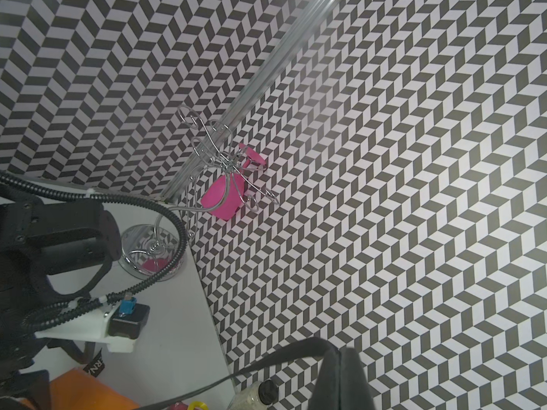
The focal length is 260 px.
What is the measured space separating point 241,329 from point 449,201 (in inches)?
22.72

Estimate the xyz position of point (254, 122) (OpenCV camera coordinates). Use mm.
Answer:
(-43, -214, 747)

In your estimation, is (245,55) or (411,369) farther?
(245,55)

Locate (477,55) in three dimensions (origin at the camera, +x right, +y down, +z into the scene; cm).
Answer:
(38.3, -26.4, 43.6)

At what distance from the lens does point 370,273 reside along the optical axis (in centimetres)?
51.0

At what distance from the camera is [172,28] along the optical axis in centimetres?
56.2

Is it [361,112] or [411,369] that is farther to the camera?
[361,112]

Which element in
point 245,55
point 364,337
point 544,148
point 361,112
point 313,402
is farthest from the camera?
point 245,55

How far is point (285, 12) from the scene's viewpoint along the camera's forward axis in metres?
0.62

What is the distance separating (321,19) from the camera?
642mm

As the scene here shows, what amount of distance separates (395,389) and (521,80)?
1.881 feet

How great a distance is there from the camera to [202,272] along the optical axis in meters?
0.82

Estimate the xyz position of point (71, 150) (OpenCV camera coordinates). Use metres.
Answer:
(-0.449, -0.114, 0.684)

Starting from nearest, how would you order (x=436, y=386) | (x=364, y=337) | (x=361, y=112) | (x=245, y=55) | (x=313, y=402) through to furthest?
(x=313, y=402), (x=436, y=386), (x=364, y=337), (x=361, y=112), (x=245, y=55)

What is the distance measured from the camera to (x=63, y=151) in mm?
677

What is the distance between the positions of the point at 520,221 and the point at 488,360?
0.23m

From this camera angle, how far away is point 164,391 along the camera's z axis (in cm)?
56.8

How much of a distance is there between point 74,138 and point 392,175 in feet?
2.30

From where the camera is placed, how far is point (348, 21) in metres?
0.60

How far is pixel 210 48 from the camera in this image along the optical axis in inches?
24.37

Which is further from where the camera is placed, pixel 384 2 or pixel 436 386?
pixel 384 2

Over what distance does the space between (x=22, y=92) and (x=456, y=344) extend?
89.1 cm

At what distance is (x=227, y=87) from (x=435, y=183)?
1.803ft
